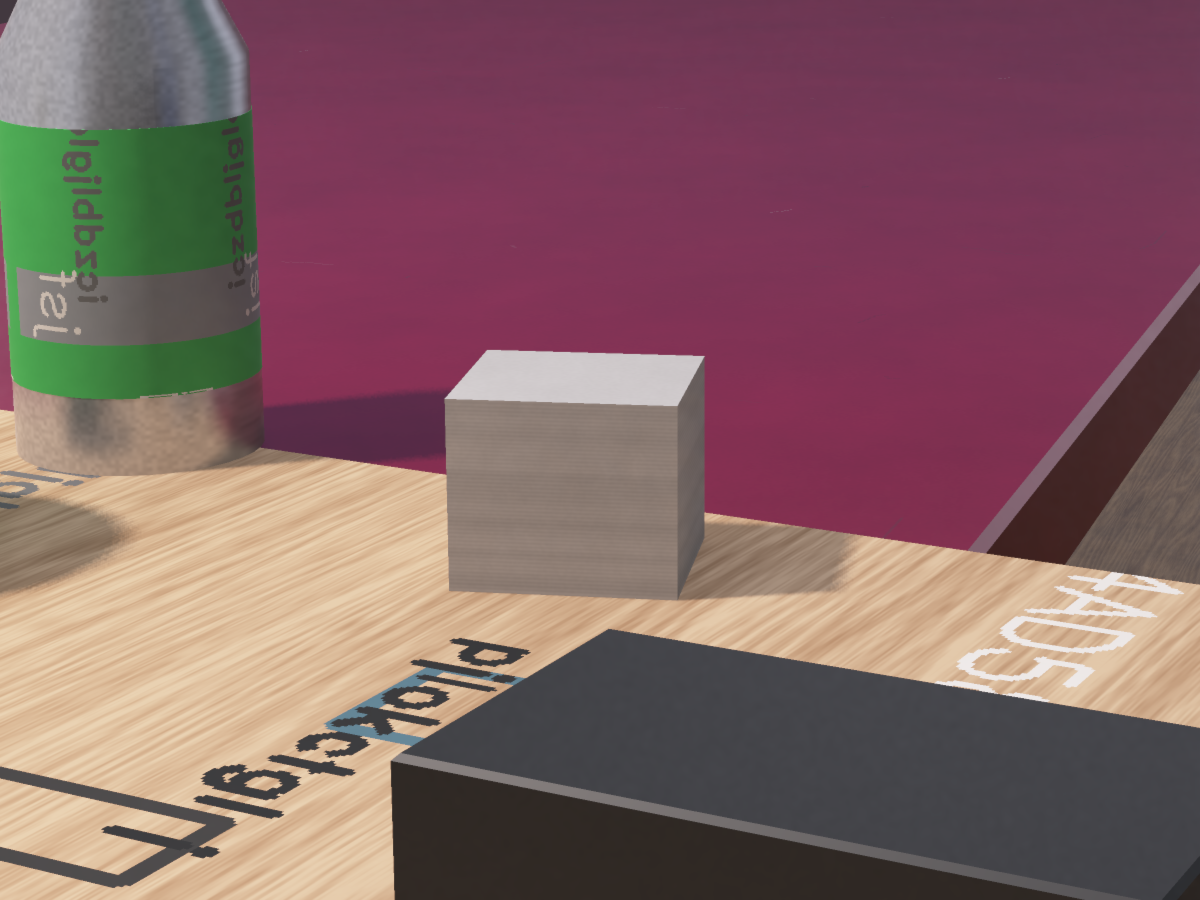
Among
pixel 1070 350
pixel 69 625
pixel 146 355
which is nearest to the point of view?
pixel 69 625

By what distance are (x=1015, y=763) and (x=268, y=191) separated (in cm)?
56.8

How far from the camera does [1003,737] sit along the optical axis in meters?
0.32

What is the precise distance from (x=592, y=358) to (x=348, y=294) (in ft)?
0.75

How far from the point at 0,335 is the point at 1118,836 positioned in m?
0.42

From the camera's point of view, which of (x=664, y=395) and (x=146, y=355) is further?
(x=146, y=355)

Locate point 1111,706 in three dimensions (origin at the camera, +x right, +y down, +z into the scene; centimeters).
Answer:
(7.5, 3.7, 41.7)

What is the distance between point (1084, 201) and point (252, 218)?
34.5 centimetres

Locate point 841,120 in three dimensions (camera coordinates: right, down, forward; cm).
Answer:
(8.3, -11.3, 98.0)

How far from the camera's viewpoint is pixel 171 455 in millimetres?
543

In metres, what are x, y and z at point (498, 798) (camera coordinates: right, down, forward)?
(-0.011, 0.038, 0.313)

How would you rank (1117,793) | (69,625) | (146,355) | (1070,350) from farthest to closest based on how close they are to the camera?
1. (1070,350)
2. (146,355)
3. (69,625)
4. (1117,793)

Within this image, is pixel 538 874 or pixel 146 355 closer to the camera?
pixel 538 874

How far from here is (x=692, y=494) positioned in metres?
0.48

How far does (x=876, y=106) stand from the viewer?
101.1cm

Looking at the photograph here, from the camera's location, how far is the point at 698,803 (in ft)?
1.00

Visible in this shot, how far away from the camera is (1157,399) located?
67.4 cm

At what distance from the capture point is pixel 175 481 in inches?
21.19

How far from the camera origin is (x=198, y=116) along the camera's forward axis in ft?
1.74

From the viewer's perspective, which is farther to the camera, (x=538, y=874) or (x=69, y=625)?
(x=69, y=625)

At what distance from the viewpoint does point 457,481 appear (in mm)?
467

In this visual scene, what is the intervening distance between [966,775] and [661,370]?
180 millimetres

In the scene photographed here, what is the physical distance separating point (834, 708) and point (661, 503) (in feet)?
0.44
